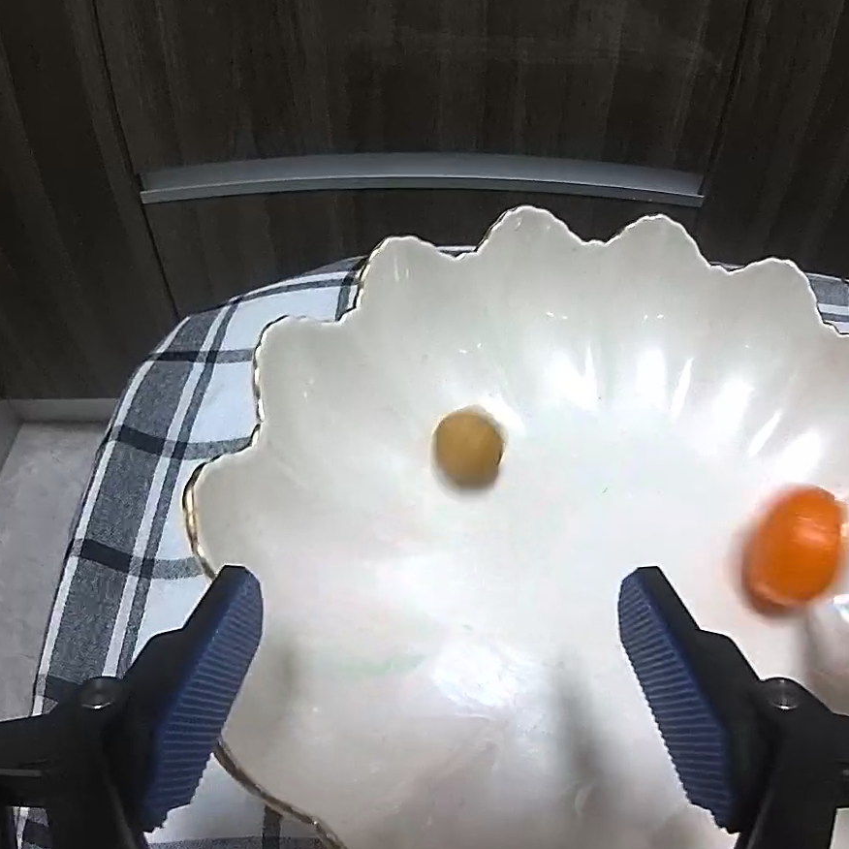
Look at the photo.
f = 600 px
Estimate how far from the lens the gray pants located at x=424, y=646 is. I can't see the gray pants here.
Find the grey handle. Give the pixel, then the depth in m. x=419, y=183, 0.537 m
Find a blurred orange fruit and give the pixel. x=797, y=547
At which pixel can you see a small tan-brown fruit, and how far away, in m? x=469, y=447, 0.220 m
